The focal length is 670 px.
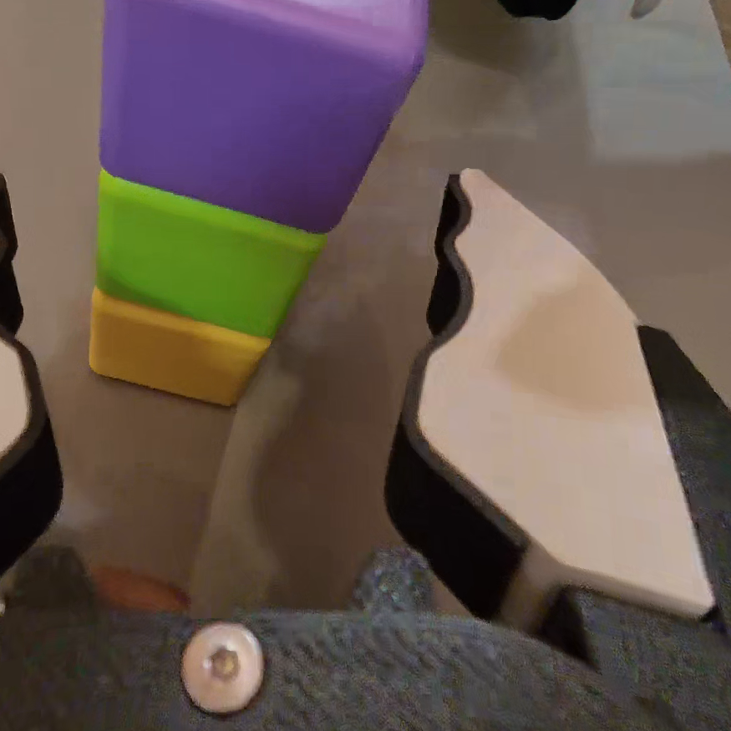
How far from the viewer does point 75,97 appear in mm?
205

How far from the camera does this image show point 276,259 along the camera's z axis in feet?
0.390

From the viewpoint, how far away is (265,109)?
0.087 meters

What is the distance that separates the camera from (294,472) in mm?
185

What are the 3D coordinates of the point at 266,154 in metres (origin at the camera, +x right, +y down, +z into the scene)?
(-0.015, -0.032, 0.095)

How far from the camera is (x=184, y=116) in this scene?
8.8 cm

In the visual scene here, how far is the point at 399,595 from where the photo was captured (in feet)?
0.217

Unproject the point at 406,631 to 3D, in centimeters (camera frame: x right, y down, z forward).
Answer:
(0.2, 1.9, 6.0)

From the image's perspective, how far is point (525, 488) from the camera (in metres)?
0.076

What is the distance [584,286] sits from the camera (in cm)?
10.0

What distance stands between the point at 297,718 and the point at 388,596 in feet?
0.046

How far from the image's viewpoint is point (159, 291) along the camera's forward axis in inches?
5.23

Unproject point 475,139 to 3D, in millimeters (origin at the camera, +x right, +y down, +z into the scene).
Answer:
(41, -92, 264)
